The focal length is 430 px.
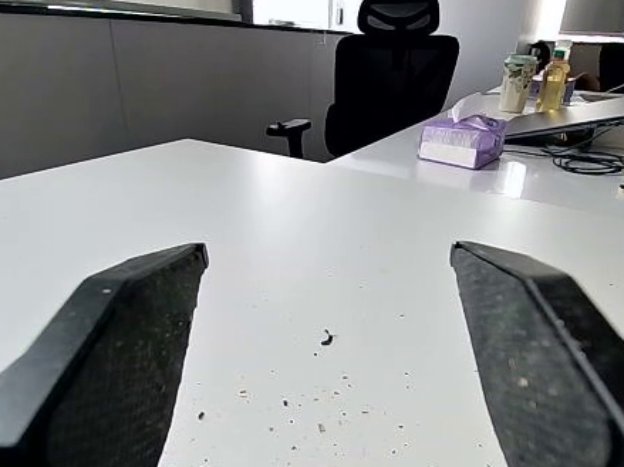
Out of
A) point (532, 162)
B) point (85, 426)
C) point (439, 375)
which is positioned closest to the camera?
point (85, 426)

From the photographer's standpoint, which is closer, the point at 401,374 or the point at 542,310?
the point at 542,310

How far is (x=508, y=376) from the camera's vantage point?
0.238 ft

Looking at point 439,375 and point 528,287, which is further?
point 439,375

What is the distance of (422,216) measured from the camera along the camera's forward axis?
0.459m

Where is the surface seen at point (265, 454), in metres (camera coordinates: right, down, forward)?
(-0.021, 0.098, 0.192)

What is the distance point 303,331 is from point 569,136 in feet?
2.531

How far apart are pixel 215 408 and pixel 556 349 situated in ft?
0.621

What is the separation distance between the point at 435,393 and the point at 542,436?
0.583 feet

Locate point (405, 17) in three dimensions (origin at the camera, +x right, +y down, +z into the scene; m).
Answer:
(0.346, -0.797, 1.573)

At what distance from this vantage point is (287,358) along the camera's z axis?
0.250m

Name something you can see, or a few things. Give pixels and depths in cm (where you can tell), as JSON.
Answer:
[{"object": "purple cardboard tissue box", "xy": [462, 139], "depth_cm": 63.5}, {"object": "adjoining desk", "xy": [559, 182]}, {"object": "large white desk", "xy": [276, 227]}, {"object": "black swivel office chair", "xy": [395, 71]}]

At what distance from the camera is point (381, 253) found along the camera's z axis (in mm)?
376

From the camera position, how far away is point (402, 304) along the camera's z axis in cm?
30.3

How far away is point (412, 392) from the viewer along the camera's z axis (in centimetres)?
22.8

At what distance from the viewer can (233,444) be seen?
197 mm

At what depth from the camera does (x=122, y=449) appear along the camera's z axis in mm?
65

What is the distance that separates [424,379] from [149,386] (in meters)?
0.194
